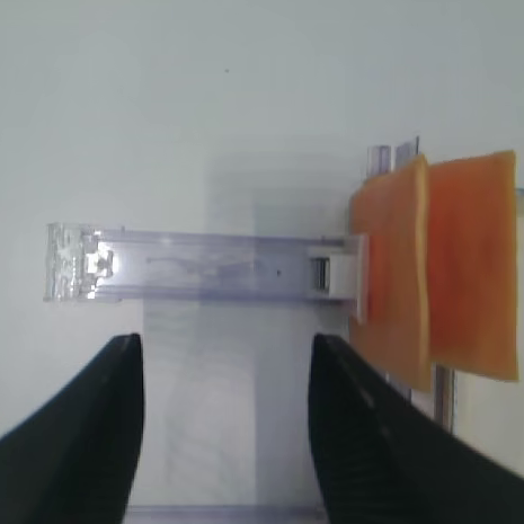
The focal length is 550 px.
How far am I from the thin yellow-orange cheese slice at (389, 209), measured at the fingertips?
A. 19.8 centimeters
B. 13.0 centimeters
=> B
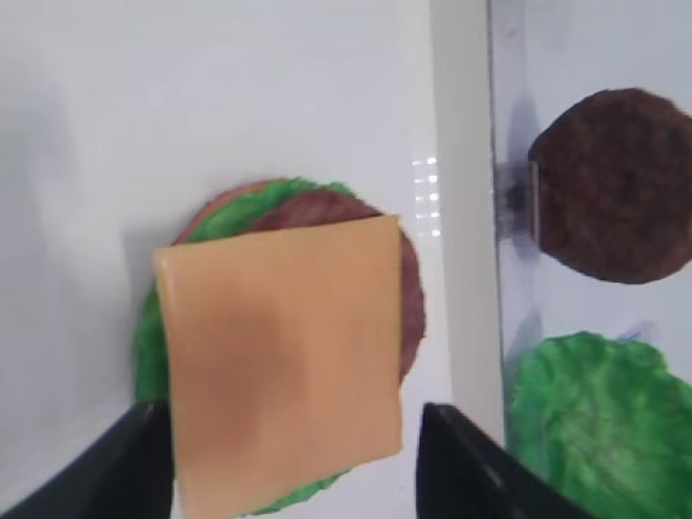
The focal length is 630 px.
How far am I from the thin yellow-orange cheese slice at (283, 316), measured at the fingertips?
A. 7.4 centimeters
B. 11.5 centimeters
=> A
